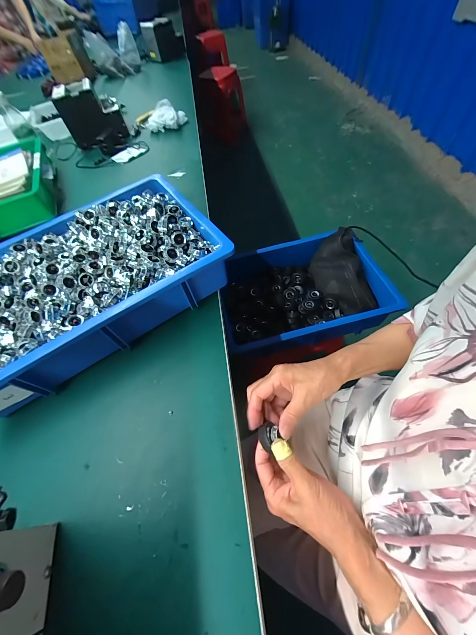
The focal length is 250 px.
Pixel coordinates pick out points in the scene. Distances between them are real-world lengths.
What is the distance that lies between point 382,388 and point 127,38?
5.604 feet

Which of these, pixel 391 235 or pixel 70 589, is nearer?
pixel 70 589

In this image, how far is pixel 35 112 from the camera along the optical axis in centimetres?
94.9

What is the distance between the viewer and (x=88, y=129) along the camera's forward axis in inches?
31.51

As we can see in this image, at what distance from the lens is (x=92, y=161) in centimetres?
78.8

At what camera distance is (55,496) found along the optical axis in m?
0.319

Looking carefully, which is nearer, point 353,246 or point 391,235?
point 353,246

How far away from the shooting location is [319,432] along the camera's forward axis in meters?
0.418

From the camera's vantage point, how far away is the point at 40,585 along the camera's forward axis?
0.263m

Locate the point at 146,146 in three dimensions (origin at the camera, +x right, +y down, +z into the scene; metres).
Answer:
(-0.289, -0.538, 0.801)

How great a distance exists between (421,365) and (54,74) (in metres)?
1.785

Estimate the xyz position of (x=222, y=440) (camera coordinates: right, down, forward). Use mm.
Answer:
(-20, 158, 327)

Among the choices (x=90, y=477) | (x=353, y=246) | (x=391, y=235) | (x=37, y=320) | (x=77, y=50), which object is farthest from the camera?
(x=391, y=235)

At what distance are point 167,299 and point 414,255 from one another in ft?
4.880

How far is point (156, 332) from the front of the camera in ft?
1.395

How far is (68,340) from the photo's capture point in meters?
0.335

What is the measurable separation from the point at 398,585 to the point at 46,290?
56.6cm

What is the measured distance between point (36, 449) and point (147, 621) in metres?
0.247

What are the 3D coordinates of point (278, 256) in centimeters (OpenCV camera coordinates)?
(12.3, -18.6, 77.0)

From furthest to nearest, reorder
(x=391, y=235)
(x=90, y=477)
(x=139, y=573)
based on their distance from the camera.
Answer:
(x=391, y=235) → (x=90, y=477) → (x=139, y=573)

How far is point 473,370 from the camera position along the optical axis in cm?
21.7

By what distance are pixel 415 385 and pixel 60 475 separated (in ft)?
1.468

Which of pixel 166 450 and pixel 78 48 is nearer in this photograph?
pixel 166 450
